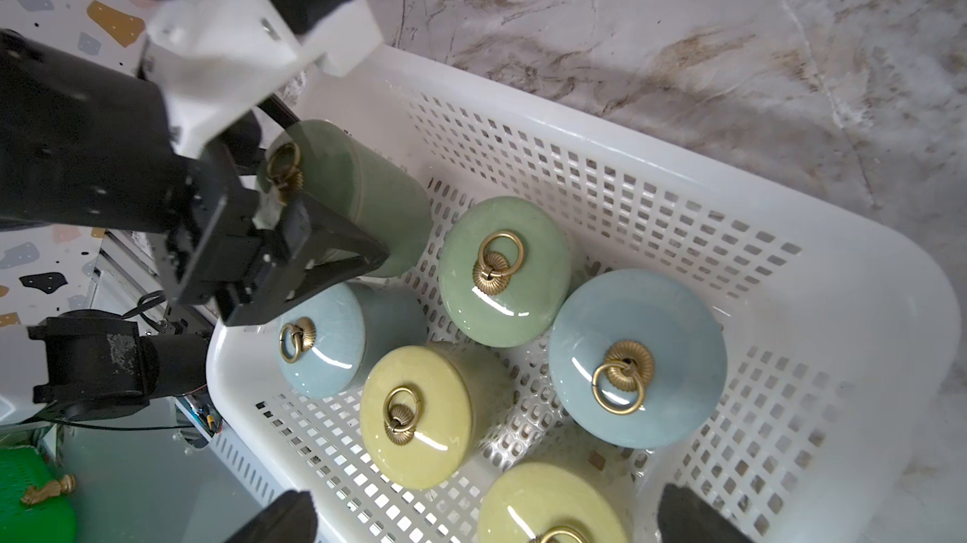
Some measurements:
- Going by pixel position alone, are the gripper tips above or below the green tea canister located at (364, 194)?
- below
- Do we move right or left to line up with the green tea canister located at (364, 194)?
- left
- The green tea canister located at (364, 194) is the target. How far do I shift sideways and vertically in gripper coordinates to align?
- 2.6 inches left and 1.9 inches up
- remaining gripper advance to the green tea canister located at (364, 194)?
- 5.2 inches
